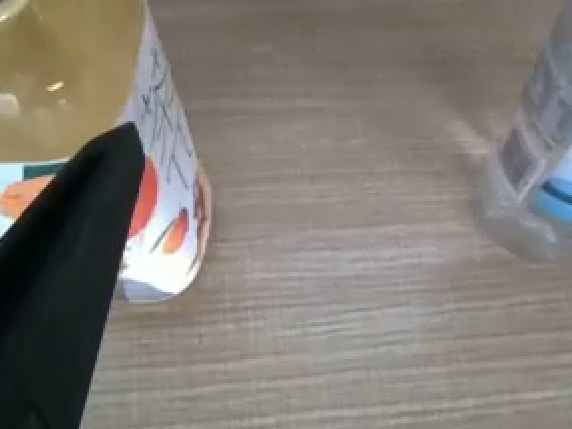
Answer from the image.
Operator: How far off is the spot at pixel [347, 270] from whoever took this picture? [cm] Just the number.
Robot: 27.9
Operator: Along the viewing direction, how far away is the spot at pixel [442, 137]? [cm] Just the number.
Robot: 30.2
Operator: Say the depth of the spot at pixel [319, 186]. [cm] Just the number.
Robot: 29.4
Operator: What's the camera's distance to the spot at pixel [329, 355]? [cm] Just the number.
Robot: 26.7
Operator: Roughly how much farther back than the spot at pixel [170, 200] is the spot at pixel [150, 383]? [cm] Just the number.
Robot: 5.7
